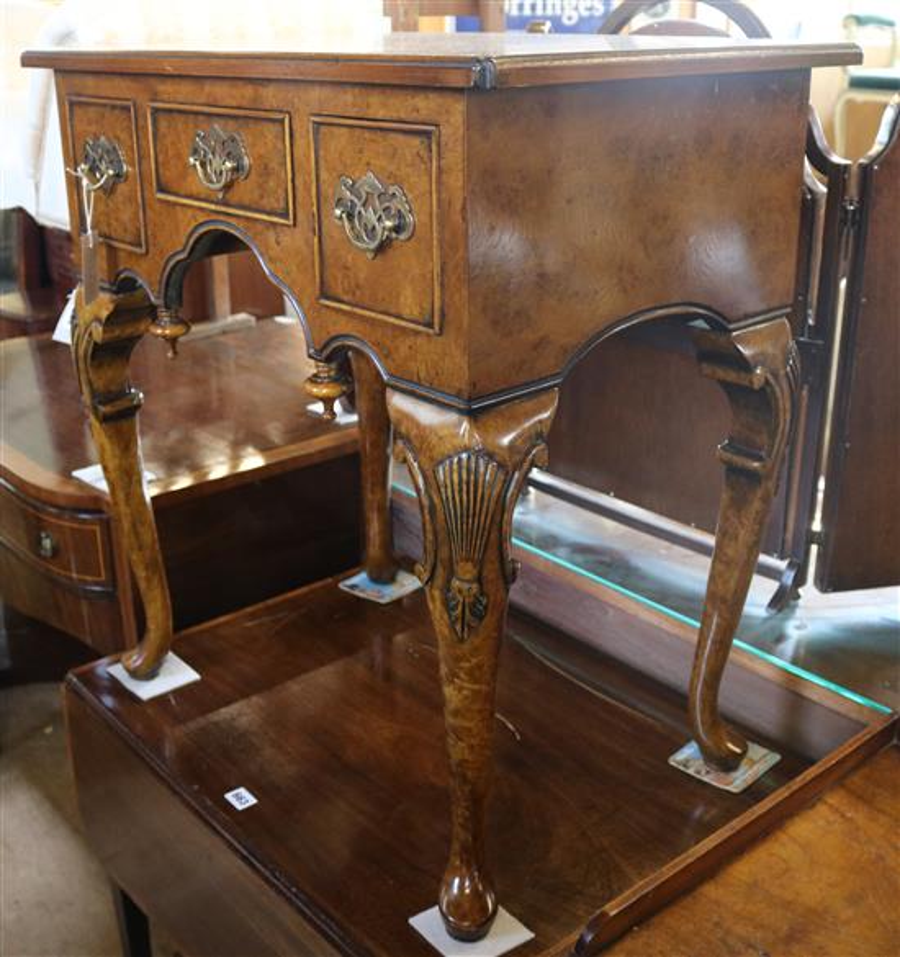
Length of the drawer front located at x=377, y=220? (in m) 0.17
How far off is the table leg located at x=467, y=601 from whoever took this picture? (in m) 1.61
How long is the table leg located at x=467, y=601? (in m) 0.46
